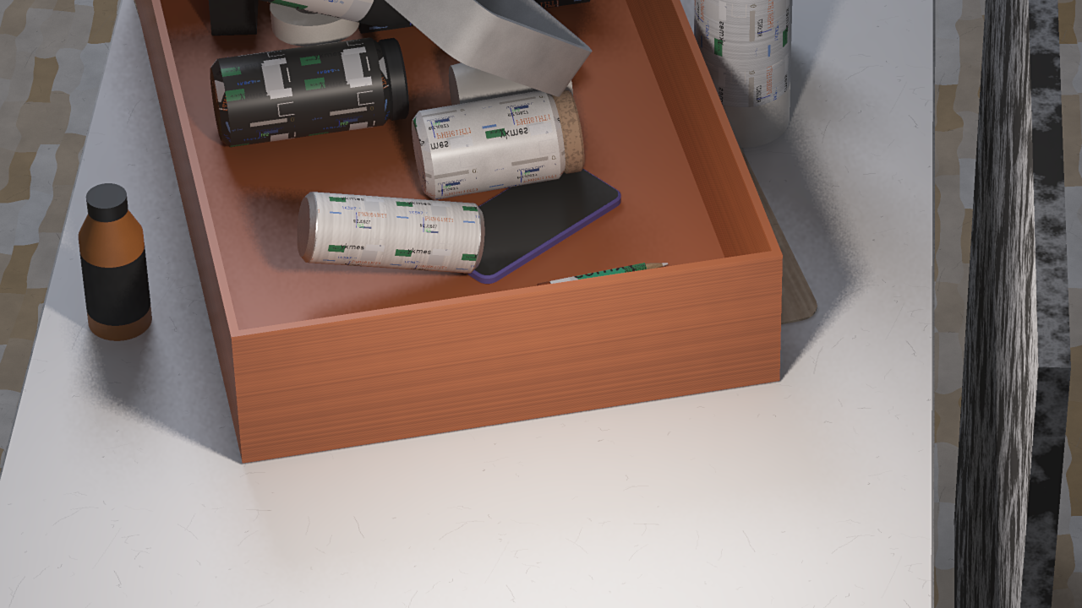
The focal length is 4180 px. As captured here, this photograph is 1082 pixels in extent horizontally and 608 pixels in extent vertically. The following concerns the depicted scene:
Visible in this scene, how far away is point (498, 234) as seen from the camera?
3194 mm

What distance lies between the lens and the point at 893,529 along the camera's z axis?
2.953m

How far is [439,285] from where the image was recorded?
10.370 ft

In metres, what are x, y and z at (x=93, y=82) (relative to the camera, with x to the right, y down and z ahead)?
(-0.502, -0.249, 4.678)

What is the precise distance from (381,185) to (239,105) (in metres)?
0.127

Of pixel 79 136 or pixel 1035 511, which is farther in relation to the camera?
pixel 79 136

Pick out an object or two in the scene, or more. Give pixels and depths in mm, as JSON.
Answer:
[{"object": "phone", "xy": [538, 219], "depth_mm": 3206}]

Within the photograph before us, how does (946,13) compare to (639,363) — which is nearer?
(639,363)

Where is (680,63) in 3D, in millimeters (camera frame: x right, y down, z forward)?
(108, -187, 3243)

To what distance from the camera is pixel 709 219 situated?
3215 millimetres

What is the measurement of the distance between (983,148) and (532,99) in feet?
1.882

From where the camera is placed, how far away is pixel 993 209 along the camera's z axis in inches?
132.20

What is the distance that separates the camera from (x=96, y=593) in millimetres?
2918

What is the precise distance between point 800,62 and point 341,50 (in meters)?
0.380

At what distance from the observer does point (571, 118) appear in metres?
3.202

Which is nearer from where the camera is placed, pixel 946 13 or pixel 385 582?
pixel 385 582

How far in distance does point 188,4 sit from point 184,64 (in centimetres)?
8.3

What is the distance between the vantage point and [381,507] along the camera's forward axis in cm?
298.0
